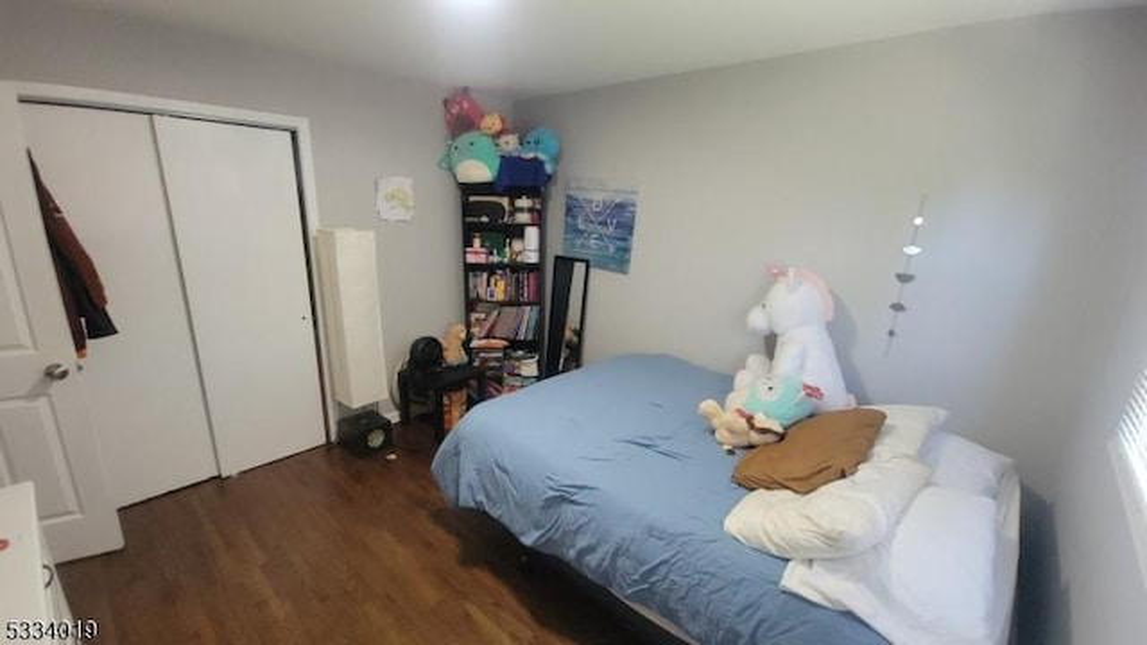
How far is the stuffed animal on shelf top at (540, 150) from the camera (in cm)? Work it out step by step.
Edges: (522, 137), (558, 160)
Physical size: about 28.7 cm
Size in pixels = sqrt((558 - 522)^2 + (160 - 137)^2) = 43 px
Focal length: about 470 px
Depth = focal length * physical size / size in pixels = 470 * 28.7 / 43 = 313.7 cm
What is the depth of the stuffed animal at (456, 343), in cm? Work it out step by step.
Edges: (453, 323), (455, 365)
Physical size: about 29.0 cm
Size in pixels = sqrt((455 - 453)^2 + (365 - 323)^2) = 42 px
Depth = focal length * physical size / size in pixels = 470 * 29.0 / 42 = 324.5 cm
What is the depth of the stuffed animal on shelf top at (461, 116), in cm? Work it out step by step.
Edges: (456, 89), (470, 131)
Physical size: about 28.6 cm
Size in pixels = sqrt((470 - 456)^2 + (131 - 89)^2) = 44 px
Depth = focal length * physical size / size in pixels = 470 * 28.6 / 44 = 305.5 cm
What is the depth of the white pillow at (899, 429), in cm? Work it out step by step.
Edges: (868, 459), (947, 411)
Physical size: about 33.6 cm
Size in pixels = sqrt((947 - 868)^2 + (459 - 411)^2) = 92 px
Depth = focal length * physical size / size in pixels = 470 * 33.6 / 92 = 171.7 cm
